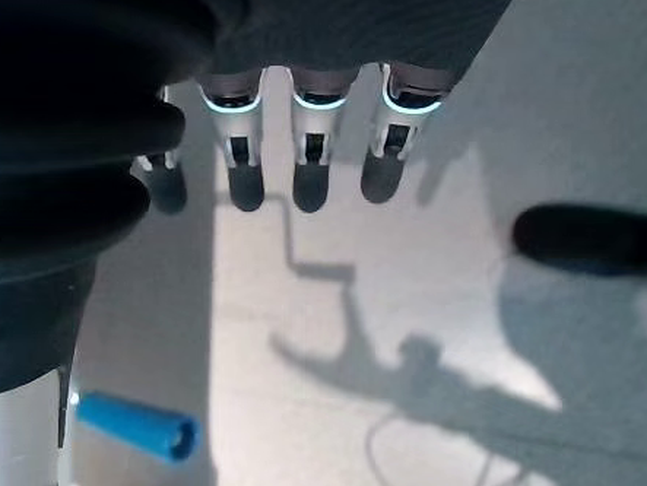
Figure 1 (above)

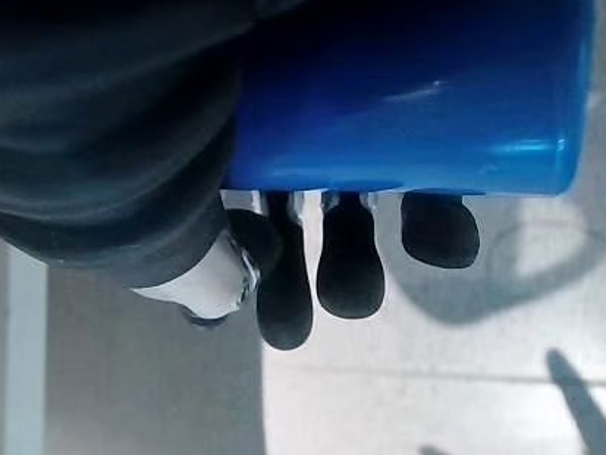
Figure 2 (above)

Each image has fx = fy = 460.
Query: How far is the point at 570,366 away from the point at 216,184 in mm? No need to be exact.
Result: around 309 mm
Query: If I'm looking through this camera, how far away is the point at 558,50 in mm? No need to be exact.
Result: around 81 mm
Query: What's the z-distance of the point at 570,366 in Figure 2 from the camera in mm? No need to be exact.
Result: around 299 mm
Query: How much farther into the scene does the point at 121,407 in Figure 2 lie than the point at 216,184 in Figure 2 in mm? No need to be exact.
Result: around 369 mm
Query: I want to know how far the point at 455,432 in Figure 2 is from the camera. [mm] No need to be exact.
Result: around 319 mm
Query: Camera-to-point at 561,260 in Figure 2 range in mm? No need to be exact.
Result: around 311 mm
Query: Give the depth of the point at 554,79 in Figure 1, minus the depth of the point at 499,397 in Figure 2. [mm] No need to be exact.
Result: 166 mm
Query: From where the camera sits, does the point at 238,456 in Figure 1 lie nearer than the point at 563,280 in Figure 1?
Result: no
